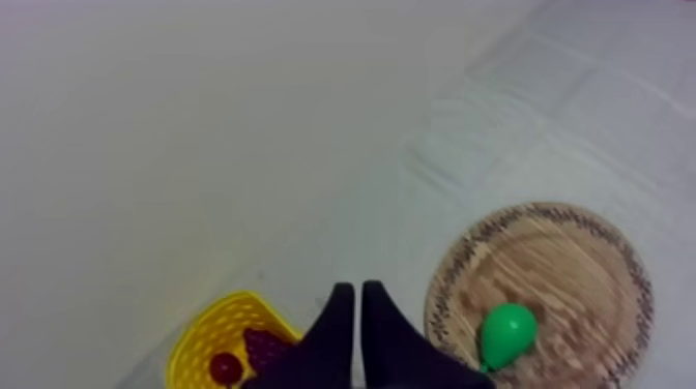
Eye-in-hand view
What depth would a depth sensor at the camera report for the pear seen at (509, 333)?

~43.0 centimetres

What depth would a depth sensor at the camera report for point (152, 50)?

~42.1 centimetres

What depth would a depth sensor at the camera report for point (444, 84)?

~74.6 centimetres

What depth would a depth sensor at the camera report for the basket seen at (197, 351)?

~52.2 centimetres

What depth would a depth sensor at the camera report for point (355, 234)?

~66.0 centimetres

